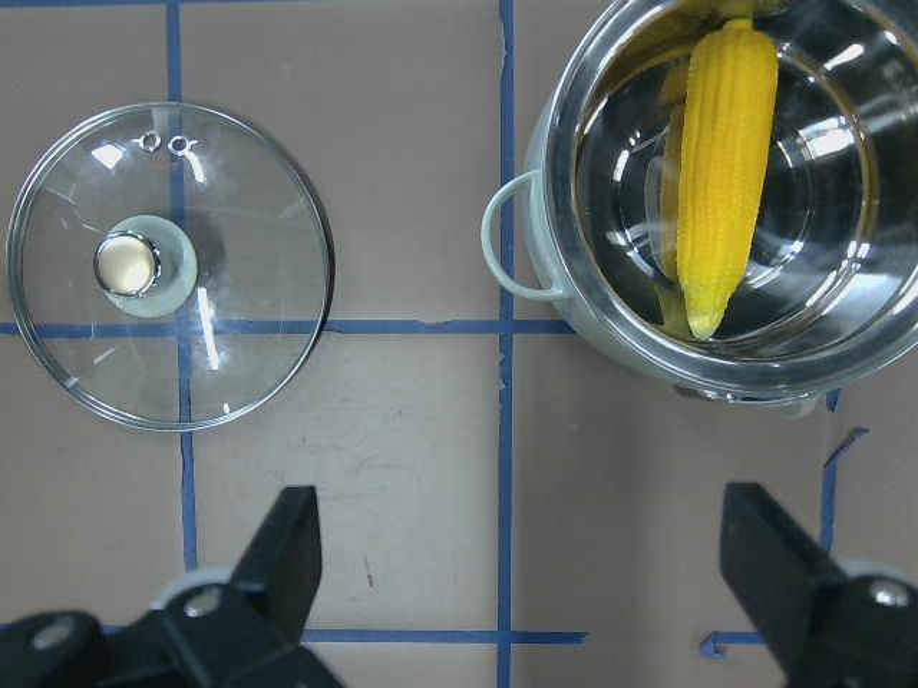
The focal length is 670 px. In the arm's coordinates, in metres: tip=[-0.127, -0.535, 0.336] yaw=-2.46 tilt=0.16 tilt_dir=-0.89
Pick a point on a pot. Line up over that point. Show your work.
Pot: pixel (824, 307)
Where the gripper would land: (497, 370)
Gap right in the image ≈ 0.198 m
Gap up in the image ≈ 0.044 m
Image right, in the arm's axes = (cos(yaw), sin(yaw)) = (cos(-2.46), sin(-2.46)) = (-0.777, -0.630)
Image up, in the arm's axes = (-sin(yaw), cos(yaw)) = (0.630, -0.777)
Move = gap right × image right + gap up × image up = 0.198 × (-0.777, -0.630) + 0.044 × (0.630, -0.777) = (-0.126, -0.159) m
New position = tip + move = (-0.127, -0.535) + (-0.126, -0.159) = (-0.253, -0.694) m
Length of the move = √((-0.126)² + (-0.159)²) = 0.203 m
Lined up before moving (within 0.02 m)? 0.203 ≥ 0.02, so no
